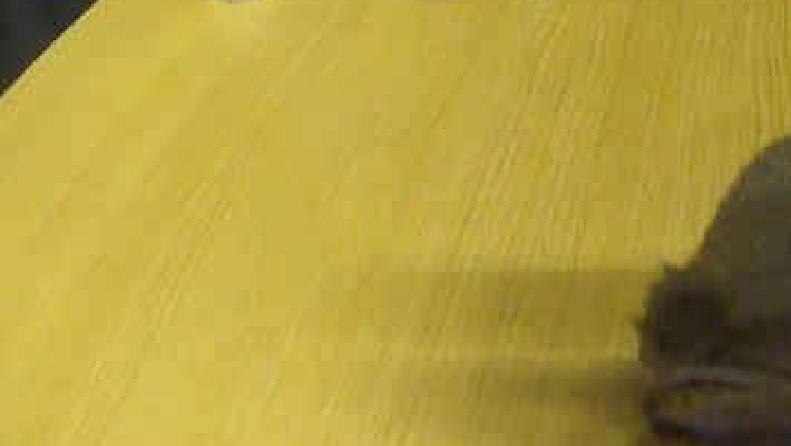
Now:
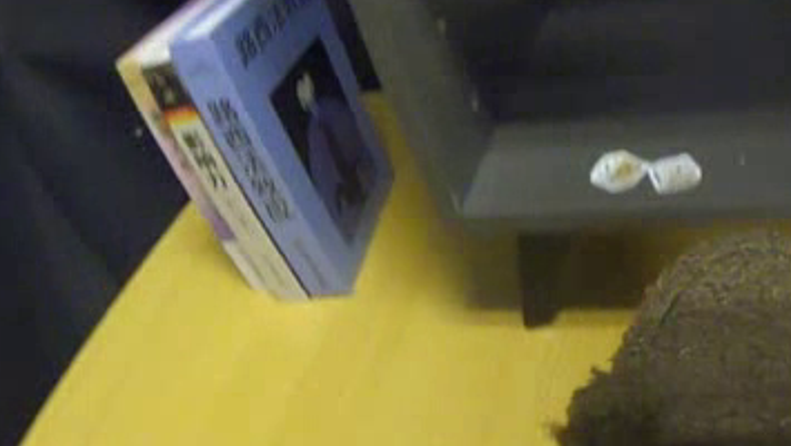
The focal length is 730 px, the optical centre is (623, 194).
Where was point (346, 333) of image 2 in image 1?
[299, 23]
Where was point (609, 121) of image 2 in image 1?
out of view
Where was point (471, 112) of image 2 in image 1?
out of view
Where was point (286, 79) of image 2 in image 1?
out of view
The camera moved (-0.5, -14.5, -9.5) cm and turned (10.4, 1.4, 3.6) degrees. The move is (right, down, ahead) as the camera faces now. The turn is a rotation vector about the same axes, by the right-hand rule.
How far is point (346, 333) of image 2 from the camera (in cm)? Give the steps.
In image 1: (299, 23)
Lens distortion: too large to triangulate
Depth by eye: about 49.2 cm
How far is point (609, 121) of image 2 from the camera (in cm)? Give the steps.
In image 1: out of view, so can't triangulate
Depth by eye: about 42.6 cm
